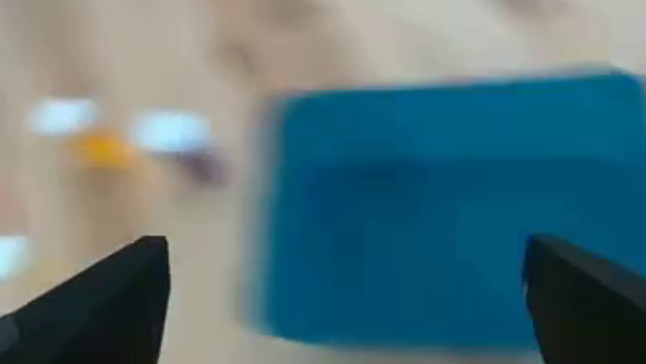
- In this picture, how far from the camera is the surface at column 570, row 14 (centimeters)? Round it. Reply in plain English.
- From the lens, the surface at column 570, row 14 is about 39cm away.
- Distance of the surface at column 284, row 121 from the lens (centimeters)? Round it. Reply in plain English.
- The distance from the camera to the surface at column 284, row 121 comes out to 33cm.
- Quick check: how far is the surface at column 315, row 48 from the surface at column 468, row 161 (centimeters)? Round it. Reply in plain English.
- Measured point to point, the surface at column 315, row 48 and the surface at column 468, row 161 are 13cm apart.
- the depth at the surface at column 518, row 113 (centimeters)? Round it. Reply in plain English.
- The surface at column 518, row 113 has a depth from the camera of 33cm.
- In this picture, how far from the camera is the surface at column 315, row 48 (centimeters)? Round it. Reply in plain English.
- From where the picture was taken, the surface at column 315, row 48 is about 42cm away.
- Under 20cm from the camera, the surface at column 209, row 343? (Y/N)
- N
